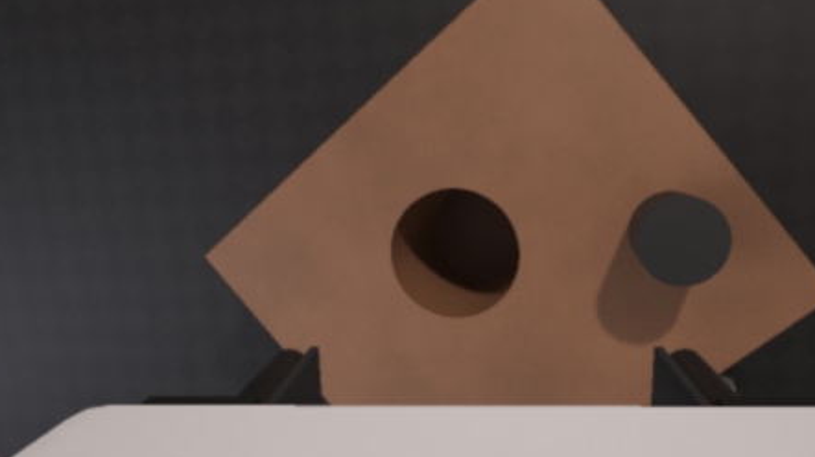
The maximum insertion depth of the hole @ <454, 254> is 6 centimeters.
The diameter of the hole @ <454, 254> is 4 centimeters.
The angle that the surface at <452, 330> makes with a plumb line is 90 deg.
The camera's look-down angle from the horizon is 74 deg.
